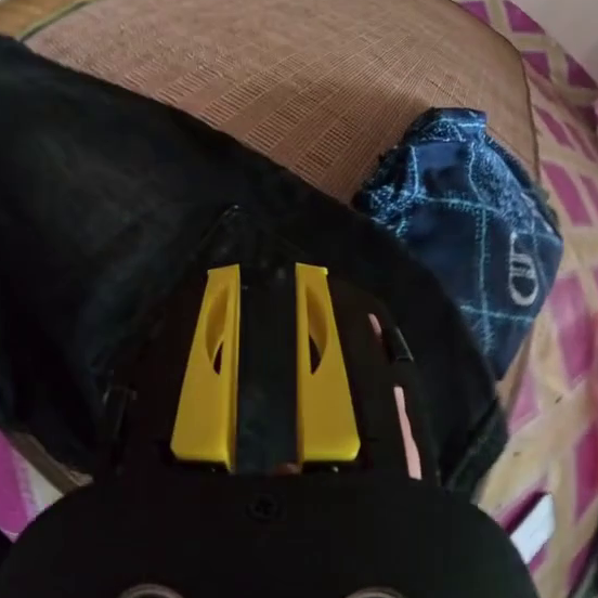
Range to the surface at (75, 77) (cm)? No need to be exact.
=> approx. 31 cm
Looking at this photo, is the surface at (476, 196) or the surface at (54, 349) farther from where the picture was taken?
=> the surface at (476, 196)
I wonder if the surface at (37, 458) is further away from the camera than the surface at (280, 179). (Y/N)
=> N
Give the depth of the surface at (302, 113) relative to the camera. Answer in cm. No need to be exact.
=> approx. 43 cm
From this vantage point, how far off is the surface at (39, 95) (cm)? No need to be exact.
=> approx. 28 cm
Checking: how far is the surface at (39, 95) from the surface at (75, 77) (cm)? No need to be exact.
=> approx. 7 cm
